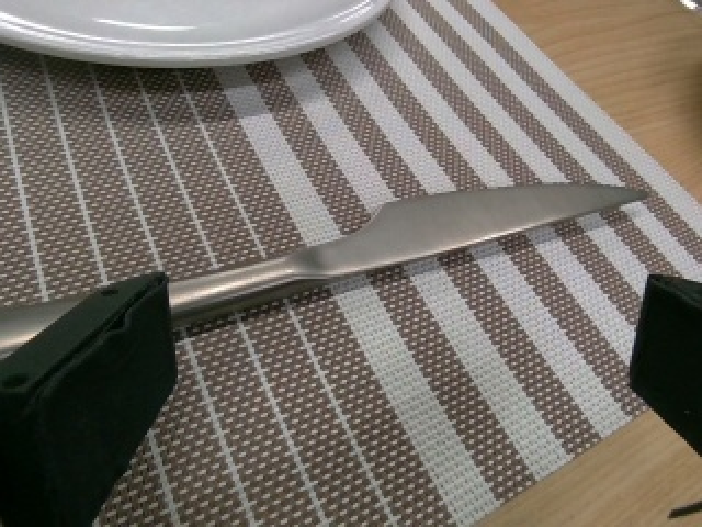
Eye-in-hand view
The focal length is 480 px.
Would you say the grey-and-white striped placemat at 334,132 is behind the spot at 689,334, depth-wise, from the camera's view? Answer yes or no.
yes
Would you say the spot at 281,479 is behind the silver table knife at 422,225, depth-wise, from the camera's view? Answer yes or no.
no
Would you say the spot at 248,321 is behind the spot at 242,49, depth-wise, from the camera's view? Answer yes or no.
no
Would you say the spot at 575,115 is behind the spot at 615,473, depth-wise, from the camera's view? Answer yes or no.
yes
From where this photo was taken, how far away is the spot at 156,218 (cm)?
about 12.8 centimetres
